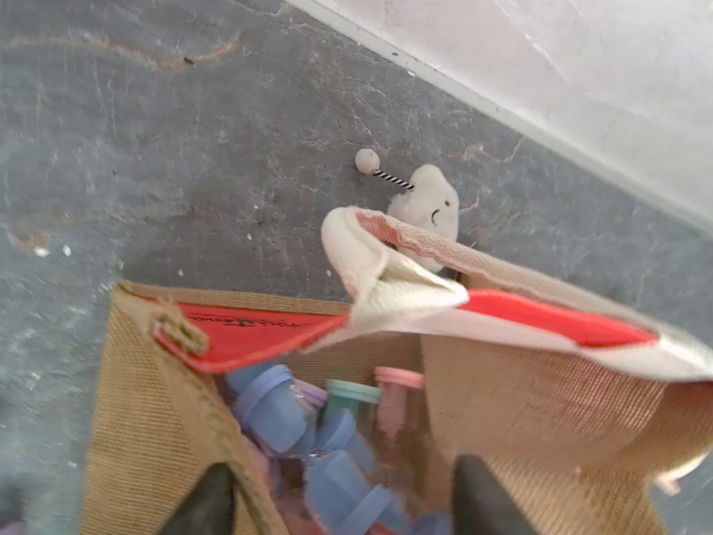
Depth to the spot at pixel column 367, row 105, please. (in centimetres)
42.9 centimetres.
Does the spot at pixel column 283, row 92 or the spot at pixel column 246, row 413 sit farther from the camera?
The spot at pixel column 283, row 92.
What's the additional depth of the spot at pixel column 244, row 92 compared with the spot at pixel column 118, row 231 (centimetres)?
6.1 centimetres.
Estimate the distance between the camera and the spot at pixel column 64, row 216. (in centimetres)
29.7 centimetres.
Let me know the depth of the spot at pixel column 211, row 499. (in centimetres)
8.5 centimetres.
